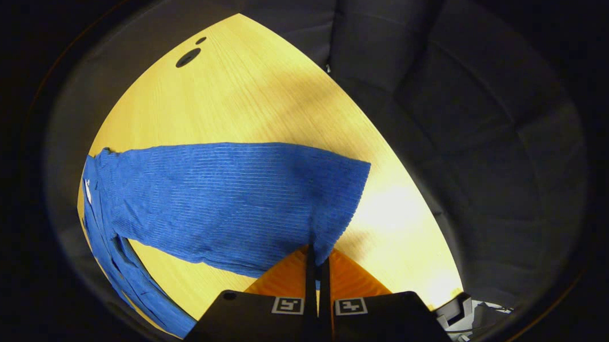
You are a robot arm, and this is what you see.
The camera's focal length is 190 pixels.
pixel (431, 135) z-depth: 0.550 m.
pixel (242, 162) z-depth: 0.162 m.
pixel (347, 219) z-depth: 0.131 m.
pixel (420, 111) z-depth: 0.535 m.
